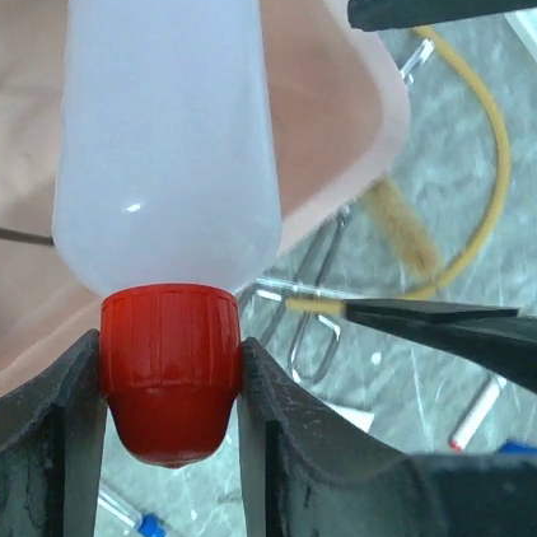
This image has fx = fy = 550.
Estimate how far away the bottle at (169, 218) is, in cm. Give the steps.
True size ≈ 5.5 cm
Edge pixels: (54, 218), (280, 218)
Apparent size = 280 − 54 = 226 px
Distance from the camera = focal length × true size / apparent size = 550 × 5.5 / 226 = 13.4 cm
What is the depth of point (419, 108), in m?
0.366
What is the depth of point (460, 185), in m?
0.377
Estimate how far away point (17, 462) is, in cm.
7.0
